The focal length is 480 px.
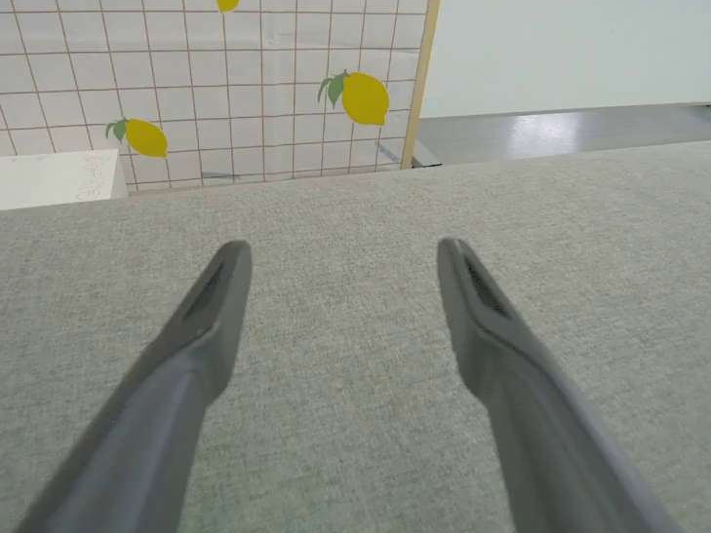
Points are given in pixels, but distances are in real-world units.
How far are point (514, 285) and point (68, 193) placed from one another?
0.58 metres

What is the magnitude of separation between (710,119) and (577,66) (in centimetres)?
57.3

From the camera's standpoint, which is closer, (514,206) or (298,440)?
(298,440)

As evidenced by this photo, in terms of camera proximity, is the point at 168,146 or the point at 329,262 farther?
the point at 168,146

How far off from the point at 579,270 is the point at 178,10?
0.59m

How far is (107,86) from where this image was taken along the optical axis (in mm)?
597

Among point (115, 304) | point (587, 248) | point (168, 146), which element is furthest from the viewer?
point (168, 146)

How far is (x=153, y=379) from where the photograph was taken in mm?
73

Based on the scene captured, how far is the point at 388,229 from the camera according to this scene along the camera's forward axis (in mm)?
210

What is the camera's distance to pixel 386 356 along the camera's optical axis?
15.2 centimetres

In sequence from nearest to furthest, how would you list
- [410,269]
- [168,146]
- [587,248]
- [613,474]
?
[613,474] → [410,269] → [587,248] → [168,146]

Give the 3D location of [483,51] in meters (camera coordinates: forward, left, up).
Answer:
(0.939, -0.259, 0.439)

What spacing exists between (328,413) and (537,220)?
0.15 meters

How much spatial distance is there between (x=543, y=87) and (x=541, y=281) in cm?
101.2

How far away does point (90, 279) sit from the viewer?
16.7cm

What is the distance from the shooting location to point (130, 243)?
188 mm

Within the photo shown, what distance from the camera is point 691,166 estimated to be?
0.996ft

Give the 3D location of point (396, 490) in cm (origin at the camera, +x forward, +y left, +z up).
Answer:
(12.0, -1.0, -5.4)

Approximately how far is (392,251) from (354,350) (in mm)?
57

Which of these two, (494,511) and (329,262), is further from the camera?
(329,262)

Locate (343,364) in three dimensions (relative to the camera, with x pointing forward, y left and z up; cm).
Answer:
(14.8, 0.4, -2.9)

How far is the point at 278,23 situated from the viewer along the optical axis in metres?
0.62

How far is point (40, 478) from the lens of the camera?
0.366ft
